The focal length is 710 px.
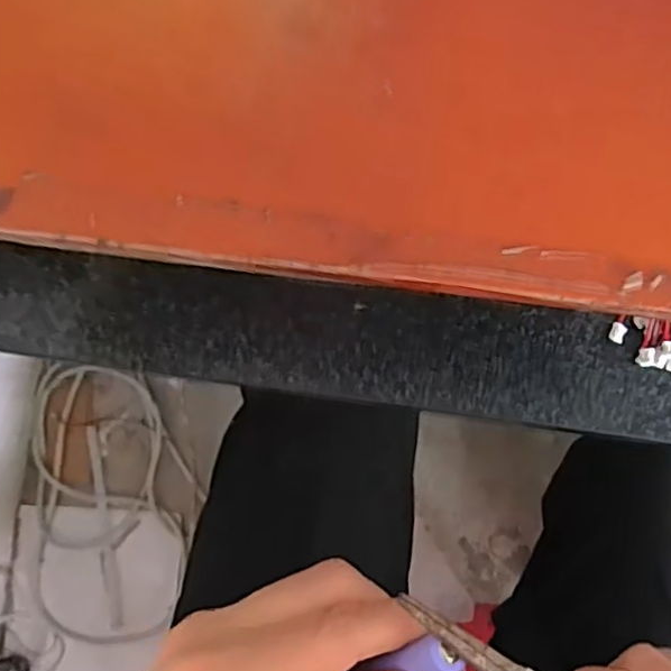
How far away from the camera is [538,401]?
28.0cm

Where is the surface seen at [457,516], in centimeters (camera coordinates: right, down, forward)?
(18.4, 27.0, 101.3)

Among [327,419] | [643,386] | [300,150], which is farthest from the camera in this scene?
[327,419]

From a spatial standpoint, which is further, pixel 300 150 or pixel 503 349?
pixel 503 349

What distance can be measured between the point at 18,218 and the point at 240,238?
1.95 inches

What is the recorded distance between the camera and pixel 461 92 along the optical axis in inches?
7.19

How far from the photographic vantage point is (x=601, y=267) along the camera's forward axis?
0.168 m

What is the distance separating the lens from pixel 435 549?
1.004 metres

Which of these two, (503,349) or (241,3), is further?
(503,349)

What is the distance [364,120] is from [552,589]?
0.424 metres

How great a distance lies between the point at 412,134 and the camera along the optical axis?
0.182 meters

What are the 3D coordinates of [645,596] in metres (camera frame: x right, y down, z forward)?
(0.226, 0.191, 0.461)

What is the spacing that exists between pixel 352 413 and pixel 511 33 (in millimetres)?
269

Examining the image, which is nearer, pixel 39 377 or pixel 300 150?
pixel 300 150

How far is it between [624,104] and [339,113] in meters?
0.071

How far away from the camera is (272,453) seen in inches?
16.92

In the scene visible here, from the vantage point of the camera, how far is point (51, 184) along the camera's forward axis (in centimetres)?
19.0

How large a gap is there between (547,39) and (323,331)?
14.8 cm

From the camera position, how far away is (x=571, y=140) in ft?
0.577

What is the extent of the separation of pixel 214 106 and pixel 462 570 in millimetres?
923

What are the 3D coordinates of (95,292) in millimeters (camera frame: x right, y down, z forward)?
(-86, -14, 312)

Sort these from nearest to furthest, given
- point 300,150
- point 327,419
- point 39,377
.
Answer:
1. point 300,150
2. point 327,419
3. point 39,377

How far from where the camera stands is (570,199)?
17.2cm
